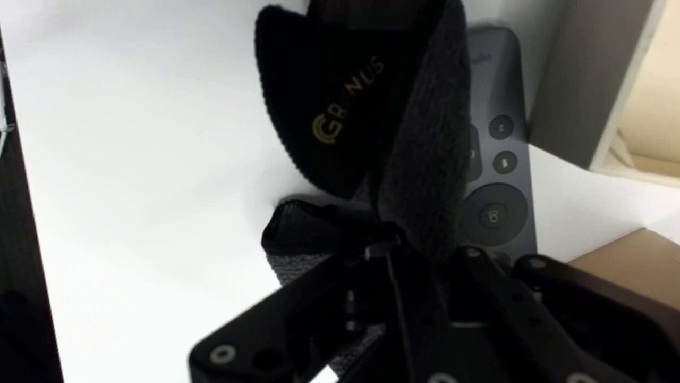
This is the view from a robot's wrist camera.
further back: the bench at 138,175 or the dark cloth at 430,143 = The bench
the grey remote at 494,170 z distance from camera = 0.22 m
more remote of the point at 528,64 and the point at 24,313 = The point at 24,313
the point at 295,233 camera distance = 0.20 m
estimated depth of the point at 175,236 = 0.24 m
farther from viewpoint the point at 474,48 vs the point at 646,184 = The point at 646,184
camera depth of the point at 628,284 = 0.21 m
